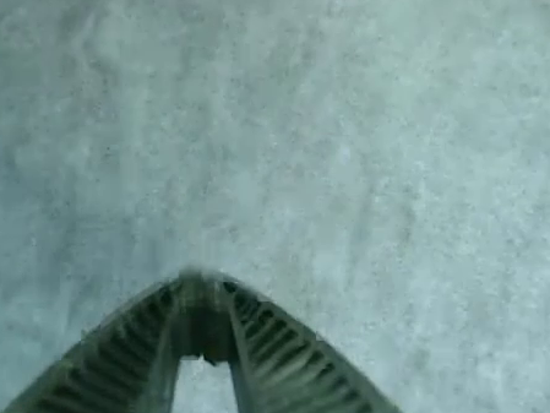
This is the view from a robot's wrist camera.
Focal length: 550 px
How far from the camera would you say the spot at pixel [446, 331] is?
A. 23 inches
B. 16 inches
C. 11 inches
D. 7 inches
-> D.
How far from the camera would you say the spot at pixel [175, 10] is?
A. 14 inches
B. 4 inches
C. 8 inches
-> C.
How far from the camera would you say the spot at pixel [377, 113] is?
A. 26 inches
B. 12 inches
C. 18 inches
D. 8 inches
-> D.
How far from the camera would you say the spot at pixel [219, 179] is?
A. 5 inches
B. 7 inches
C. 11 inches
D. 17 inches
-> B.
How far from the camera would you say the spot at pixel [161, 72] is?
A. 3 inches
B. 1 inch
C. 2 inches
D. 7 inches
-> D.
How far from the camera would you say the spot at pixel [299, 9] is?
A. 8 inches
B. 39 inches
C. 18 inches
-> A.
